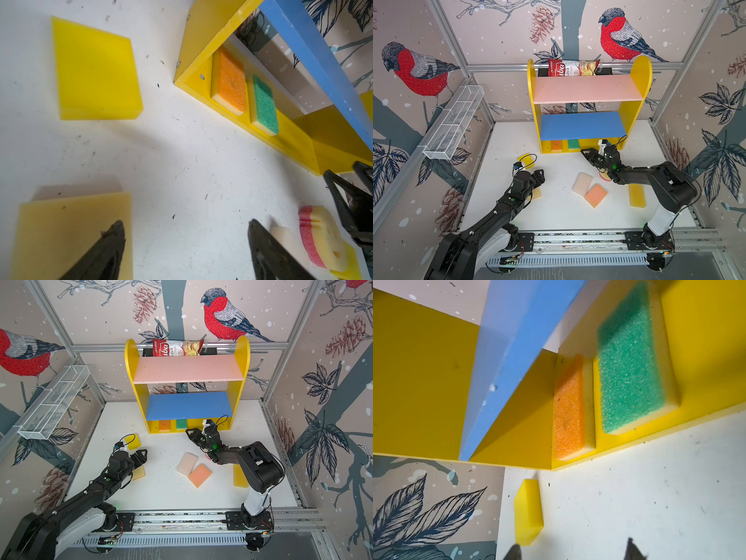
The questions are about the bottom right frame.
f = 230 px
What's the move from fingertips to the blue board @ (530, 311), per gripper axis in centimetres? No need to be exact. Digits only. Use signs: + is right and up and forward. [-1, +8, +3]
